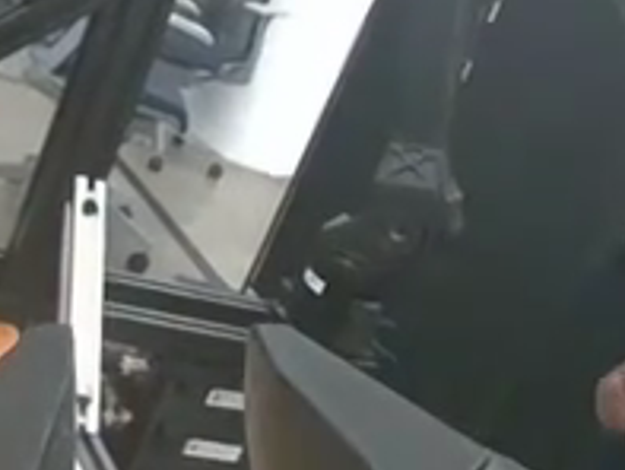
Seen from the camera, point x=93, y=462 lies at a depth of 53.5 cm.
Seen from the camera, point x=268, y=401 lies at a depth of 9.8 cm.
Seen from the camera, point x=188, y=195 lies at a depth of 366.6 cm.
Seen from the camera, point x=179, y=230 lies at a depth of 357.8 cm.
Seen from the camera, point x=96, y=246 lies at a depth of 60.3 cm.
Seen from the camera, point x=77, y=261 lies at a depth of 59.7 cm.
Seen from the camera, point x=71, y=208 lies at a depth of 60.8 cm.
